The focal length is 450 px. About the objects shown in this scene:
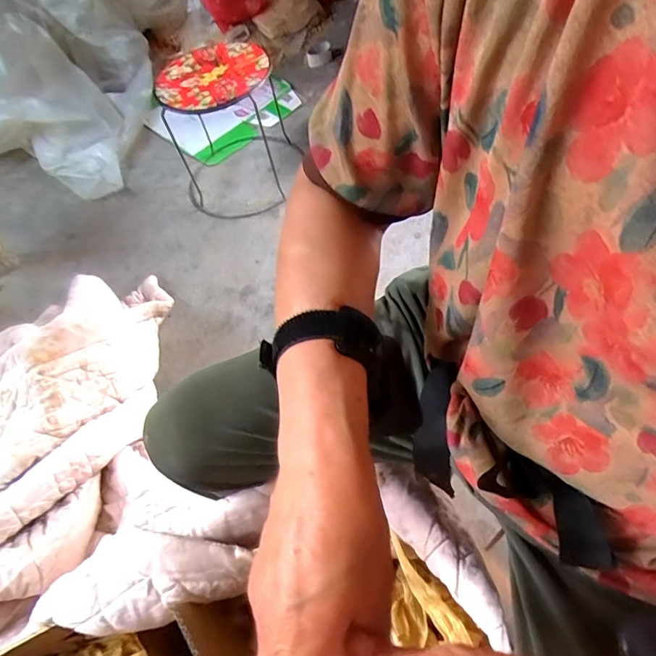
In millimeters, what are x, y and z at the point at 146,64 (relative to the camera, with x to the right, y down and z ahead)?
(-673, -980, 1667)

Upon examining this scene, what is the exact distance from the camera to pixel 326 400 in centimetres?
23.9

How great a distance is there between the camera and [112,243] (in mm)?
1239

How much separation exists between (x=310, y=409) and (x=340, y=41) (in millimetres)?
1872

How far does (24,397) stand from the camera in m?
0.712

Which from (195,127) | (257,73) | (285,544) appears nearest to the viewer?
(285,544)

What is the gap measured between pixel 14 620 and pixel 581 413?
0.826m

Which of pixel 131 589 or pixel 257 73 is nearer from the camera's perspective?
pixel 131 589

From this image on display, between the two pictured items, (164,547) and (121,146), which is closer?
(164,547)

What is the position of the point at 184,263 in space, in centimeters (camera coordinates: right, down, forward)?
(-36.8, -16.6, 115.1)

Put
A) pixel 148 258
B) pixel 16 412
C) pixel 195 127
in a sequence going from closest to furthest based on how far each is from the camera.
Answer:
pixel 16 412 < pixel 148 258 < pixel 195 127

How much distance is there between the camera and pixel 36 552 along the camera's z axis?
66.0cm

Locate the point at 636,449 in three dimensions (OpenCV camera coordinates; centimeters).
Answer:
(16.3, 6.4, 23.7)

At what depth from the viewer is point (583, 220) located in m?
0.181

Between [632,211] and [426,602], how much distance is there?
465mm

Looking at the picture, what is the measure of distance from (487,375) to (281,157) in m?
1.228

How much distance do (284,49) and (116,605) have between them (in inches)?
71.50

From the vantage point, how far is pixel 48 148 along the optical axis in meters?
1.403

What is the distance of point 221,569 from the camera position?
0.466 m

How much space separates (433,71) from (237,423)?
29.5cm

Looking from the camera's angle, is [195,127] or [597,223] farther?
[195,127]

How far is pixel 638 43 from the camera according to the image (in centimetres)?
14.2

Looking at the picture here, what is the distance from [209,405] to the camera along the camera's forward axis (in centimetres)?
38.8
